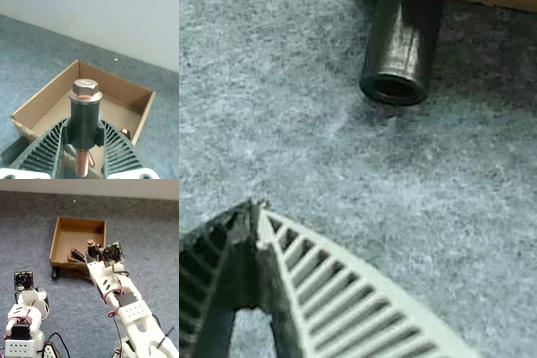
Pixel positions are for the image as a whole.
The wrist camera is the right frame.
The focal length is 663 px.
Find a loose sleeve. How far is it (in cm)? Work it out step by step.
Position in the image: (402, 36)
Opposite edges: (371, 28), (437, 40)
Size in the image = sqrt((437 - 371)^2 + (40 - 28)^2) = 67 px
Physical size ≈ 1.7 cm
Distance = focal length * physical size / size in the image = 663 * 1.7 / 67 = 16.8 cm
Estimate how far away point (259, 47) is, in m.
0.182
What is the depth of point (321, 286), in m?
0.107
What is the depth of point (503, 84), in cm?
18.3
